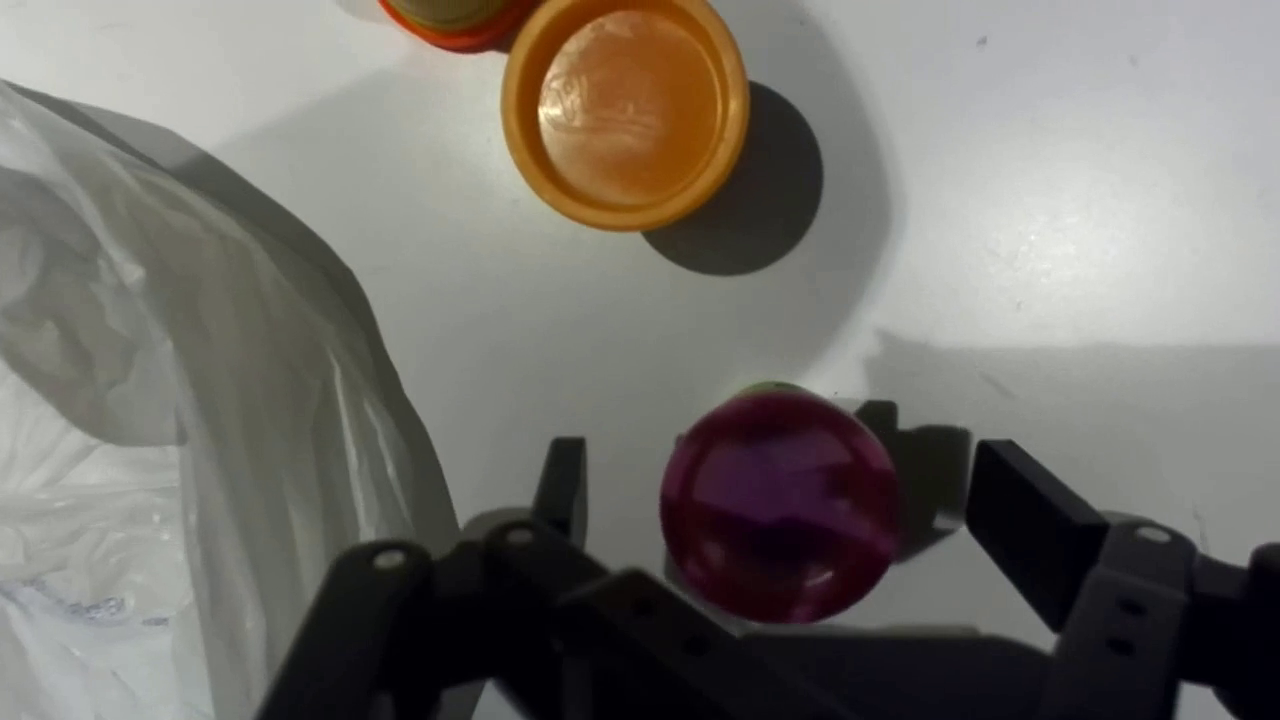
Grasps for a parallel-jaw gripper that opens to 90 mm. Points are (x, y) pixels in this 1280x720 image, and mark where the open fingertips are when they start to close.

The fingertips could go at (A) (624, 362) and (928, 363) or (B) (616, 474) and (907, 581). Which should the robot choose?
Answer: B

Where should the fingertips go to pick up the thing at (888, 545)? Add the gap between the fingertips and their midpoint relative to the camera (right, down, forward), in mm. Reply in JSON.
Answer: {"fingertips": [[630, 477], [933, 470]], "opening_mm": 76, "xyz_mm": [34, 28, 188]}

